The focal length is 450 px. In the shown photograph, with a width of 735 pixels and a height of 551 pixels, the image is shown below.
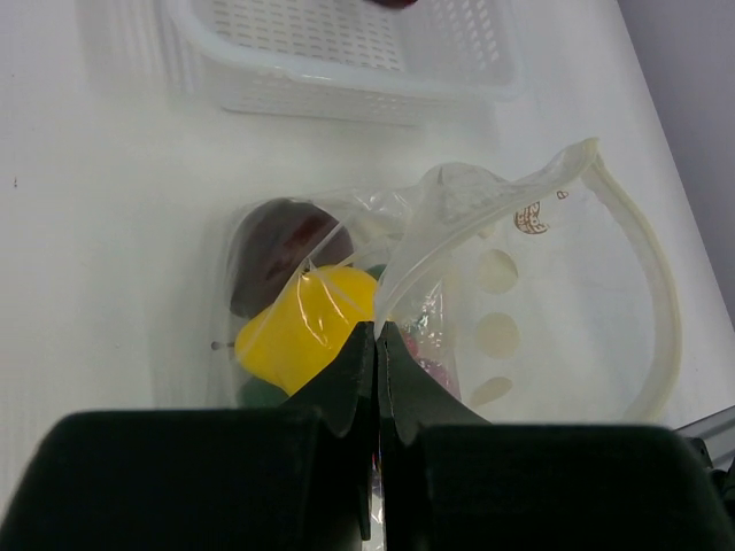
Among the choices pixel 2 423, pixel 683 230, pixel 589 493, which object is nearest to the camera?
pixel 589 493

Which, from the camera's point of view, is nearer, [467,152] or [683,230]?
[467,152]

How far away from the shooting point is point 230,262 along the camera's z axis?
314mm

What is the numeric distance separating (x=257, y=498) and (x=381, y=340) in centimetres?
9.5

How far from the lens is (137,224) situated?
29.3 centimetres

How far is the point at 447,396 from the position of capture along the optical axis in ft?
0.27

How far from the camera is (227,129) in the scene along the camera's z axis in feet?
1.11

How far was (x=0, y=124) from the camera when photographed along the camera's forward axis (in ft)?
0.90

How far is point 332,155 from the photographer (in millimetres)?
374

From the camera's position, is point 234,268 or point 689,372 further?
point 689,372

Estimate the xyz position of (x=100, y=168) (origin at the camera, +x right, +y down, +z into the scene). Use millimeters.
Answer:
(-180, -71, 292)

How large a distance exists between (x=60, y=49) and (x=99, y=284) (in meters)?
0.17

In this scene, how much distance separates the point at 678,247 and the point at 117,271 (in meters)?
0.63

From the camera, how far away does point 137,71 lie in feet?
1.05

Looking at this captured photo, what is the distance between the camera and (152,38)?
0.33 m

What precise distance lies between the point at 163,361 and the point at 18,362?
0.242 ft

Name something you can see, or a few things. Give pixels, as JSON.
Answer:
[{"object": "thin see-through polka-dot zip-top bag", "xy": [551, 288]}]

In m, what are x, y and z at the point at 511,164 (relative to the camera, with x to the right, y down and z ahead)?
(0.145, -0.117, 0.470)
